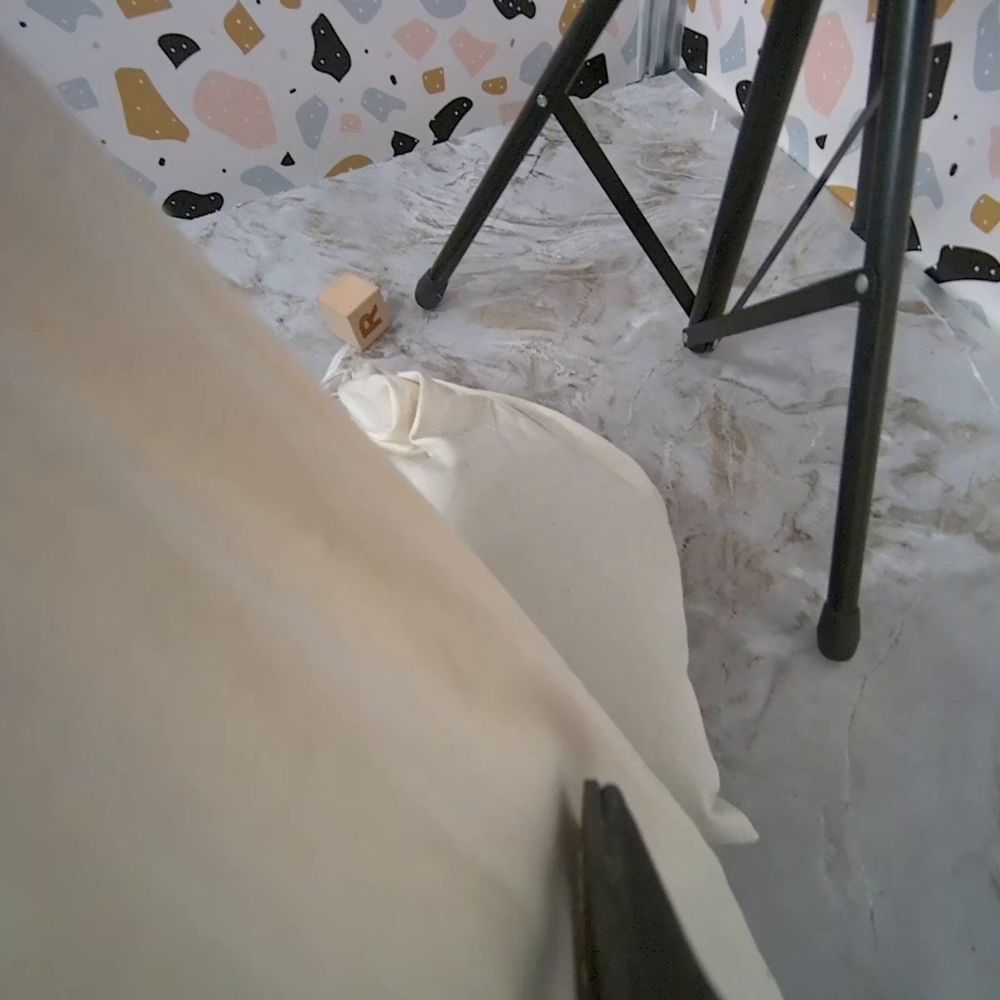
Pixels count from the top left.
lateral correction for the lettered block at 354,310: left
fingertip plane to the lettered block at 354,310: 0.301 metres
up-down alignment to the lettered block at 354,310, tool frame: up: 0.028 metres
